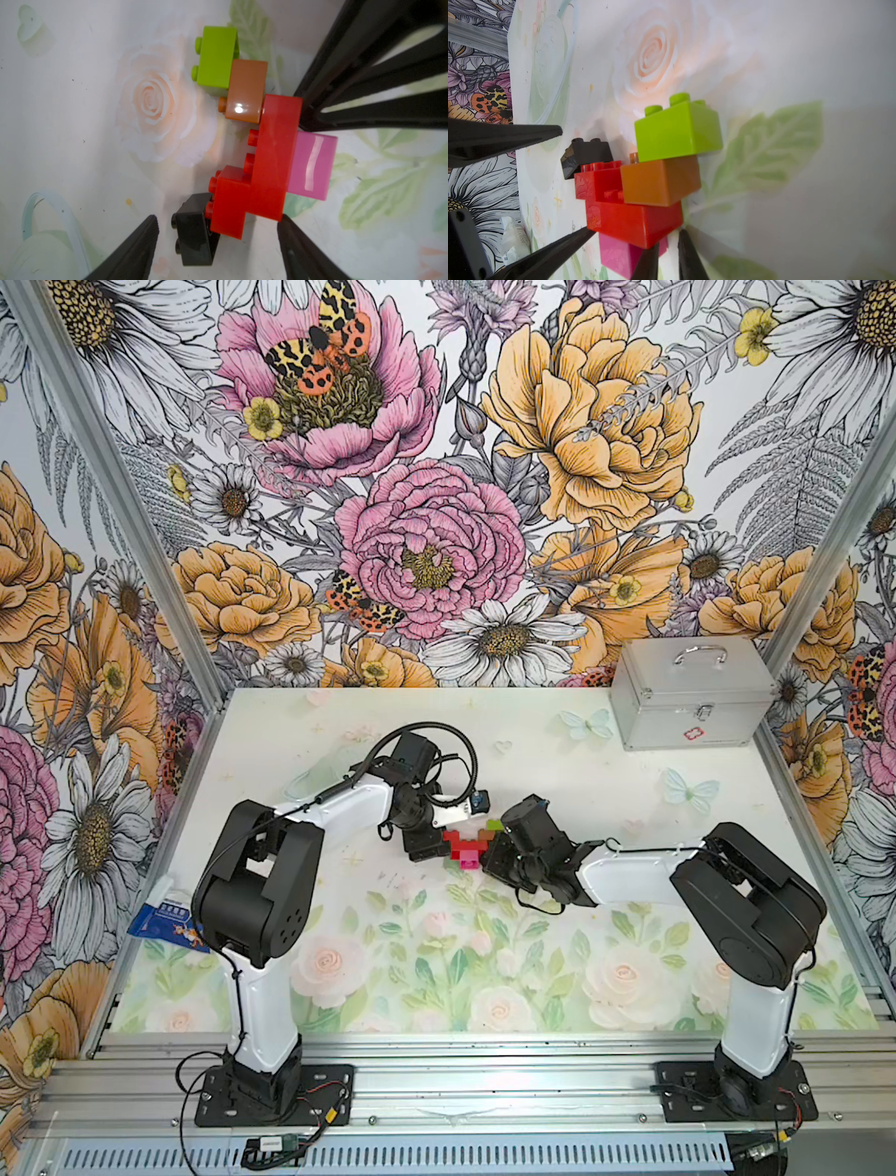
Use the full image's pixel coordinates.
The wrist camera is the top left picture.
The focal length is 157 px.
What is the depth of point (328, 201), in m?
0.11
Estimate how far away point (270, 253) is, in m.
0.12
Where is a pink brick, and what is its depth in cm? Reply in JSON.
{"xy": [311, 164], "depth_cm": 8.8}
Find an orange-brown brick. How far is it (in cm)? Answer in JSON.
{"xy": [244, 92], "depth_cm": 9.1}
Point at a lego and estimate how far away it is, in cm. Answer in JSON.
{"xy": [273, 157], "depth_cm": 8.9}
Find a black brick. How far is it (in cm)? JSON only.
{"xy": [194, 237], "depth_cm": 10.3}
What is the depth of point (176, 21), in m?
0.13
